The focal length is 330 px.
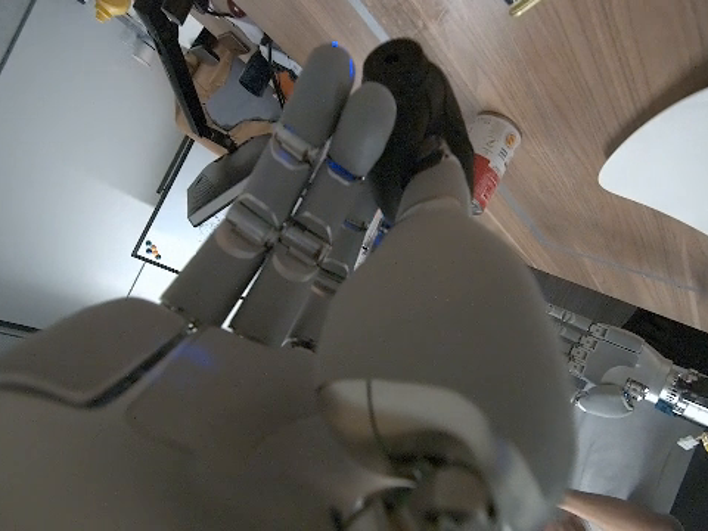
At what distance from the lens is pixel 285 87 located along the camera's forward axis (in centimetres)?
86.8

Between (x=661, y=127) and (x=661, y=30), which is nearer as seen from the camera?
(x=661, y=30)

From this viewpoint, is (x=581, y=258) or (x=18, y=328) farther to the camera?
(x=18, y=328)

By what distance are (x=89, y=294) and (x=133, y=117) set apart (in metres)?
1.013

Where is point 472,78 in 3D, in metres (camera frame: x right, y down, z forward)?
(0.133, -0.193, 0.368)

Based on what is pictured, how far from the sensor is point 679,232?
0.398m

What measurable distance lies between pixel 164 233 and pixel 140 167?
42.5 centimetres

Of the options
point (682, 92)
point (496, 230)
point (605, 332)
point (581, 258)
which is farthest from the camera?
point (496, 230)

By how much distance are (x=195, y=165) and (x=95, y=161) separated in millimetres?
556

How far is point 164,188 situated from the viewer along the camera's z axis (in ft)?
6.012

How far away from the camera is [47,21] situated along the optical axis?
64.59 inches

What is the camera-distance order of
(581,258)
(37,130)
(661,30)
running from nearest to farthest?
(661,30)
(581,258)
(37,130)

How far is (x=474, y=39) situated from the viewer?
0.318 m

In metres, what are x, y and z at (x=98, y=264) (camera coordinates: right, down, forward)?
(-1.544, -0.002, 2.013)

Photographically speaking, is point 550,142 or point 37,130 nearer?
point 550,142

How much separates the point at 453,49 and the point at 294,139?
12.96 inches

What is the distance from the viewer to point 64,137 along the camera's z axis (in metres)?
1.790

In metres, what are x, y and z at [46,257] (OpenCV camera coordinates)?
(-1.731, -0.040, 1.885)

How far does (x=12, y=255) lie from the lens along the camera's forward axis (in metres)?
1.811

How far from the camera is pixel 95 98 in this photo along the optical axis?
180.7cm

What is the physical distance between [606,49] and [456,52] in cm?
14.0

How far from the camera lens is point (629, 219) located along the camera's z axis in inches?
17.09

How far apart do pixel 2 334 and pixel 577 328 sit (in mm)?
2582
